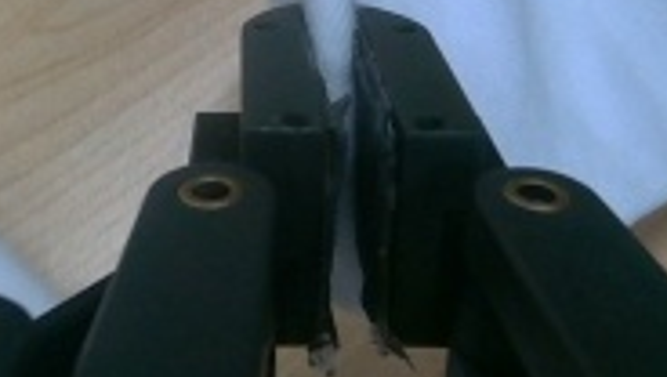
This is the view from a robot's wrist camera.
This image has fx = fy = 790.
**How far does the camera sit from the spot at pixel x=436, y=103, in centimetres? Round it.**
9 centimetres

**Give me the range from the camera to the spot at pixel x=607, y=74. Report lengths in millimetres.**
147 millimetres

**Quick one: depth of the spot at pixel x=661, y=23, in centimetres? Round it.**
16 centimetres

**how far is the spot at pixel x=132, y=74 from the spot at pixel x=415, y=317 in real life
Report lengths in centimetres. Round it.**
9 centimetres

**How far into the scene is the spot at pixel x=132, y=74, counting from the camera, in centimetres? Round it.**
15 centimetres

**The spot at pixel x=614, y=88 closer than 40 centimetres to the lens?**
yep

